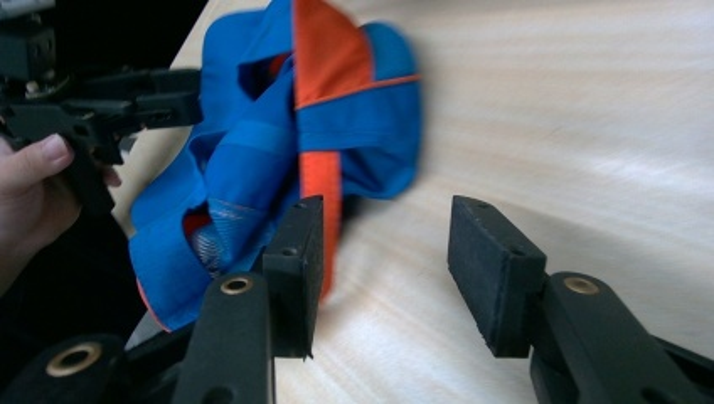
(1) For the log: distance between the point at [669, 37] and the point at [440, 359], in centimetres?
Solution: distance from the point at [669, 37] to the point at [440, 359] is roughly 13 centimetres
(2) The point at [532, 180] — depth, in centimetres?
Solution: Relative to the camera, the point at [532, 180] sits at a depth of 13 centimetres.
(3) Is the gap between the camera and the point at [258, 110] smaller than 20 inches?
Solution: yes
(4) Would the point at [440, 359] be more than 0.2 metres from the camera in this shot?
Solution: no
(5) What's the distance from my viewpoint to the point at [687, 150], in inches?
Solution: The distance between the lens and the point at [687, 150] is 4 inches.
